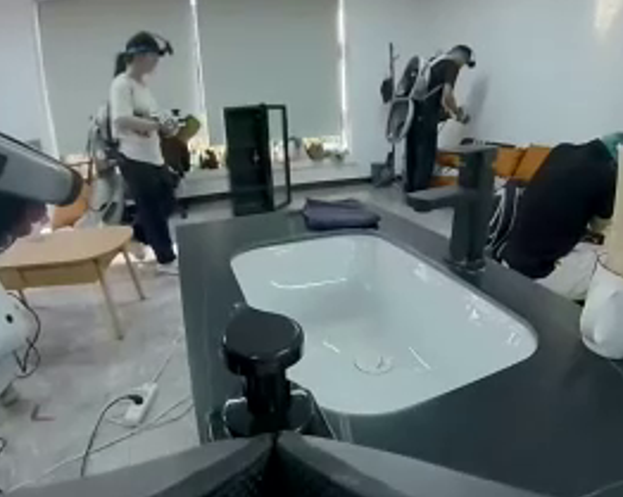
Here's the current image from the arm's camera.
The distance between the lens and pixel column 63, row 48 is 3.0 m.
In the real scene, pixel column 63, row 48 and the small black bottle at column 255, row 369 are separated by 4.4 m, point to point.
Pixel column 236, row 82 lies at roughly 3.7 m from the camera.
